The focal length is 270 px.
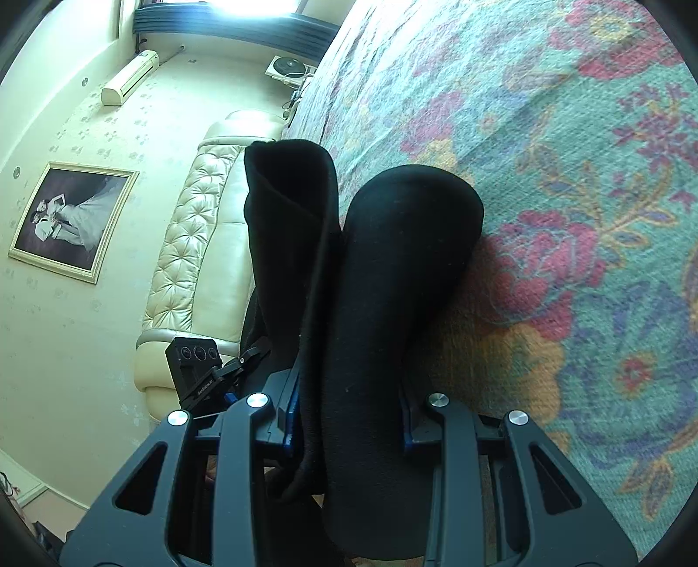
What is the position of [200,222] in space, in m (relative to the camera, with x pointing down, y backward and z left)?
(-0.338, -1.330, 0.849)

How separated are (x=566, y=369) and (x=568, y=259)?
0.04 m

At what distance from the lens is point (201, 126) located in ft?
5.76

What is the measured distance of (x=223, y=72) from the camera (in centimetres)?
203.4

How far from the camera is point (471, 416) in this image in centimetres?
6.8

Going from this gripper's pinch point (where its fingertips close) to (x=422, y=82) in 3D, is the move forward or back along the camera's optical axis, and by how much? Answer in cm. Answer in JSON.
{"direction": "forward", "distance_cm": 4.2}

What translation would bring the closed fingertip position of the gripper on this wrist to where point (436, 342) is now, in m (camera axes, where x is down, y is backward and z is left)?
(-0.006, -0.001, -0.044)

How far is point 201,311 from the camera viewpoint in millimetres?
1159

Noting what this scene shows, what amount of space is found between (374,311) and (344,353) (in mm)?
17

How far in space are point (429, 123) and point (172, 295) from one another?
139.6 centimetres

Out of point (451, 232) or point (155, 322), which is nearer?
point (451, 232)

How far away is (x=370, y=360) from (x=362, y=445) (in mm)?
28

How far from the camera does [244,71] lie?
2145 millimetres

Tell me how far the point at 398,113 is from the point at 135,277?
1752 mm

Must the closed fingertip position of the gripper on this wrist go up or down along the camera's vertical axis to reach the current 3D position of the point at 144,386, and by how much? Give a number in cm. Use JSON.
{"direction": "down", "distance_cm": 50.8}

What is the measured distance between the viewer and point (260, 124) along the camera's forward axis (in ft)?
5.25

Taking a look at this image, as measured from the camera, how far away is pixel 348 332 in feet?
0.29

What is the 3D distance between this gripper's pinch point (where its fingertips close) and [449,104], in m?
0.17

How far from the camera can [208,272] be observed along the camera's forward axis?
1237 mm

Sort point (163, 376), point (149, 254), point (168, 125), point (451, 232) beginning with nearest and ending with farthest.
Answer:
point (451, 232)
point (163, 376)
point (149, 254)
point (168, 125)

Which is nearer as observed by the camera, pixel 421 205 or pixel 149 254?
pixel 421 205

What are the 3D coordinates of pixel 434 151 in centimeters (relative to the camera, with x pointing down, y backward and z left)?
(-8.4, -15.3, -5.5)

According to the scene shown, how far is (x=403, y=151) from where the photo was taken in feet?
0.62

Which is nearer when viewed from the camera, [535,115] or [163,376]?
[535,115]

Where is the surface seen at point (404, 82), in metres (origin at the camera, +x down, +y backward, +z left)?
(-0.192, -0.201, -0.053)

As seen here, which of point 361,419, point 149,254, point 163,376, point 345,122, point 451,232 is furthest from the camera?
point 149,254

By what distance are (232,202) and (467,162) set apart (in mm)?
1513
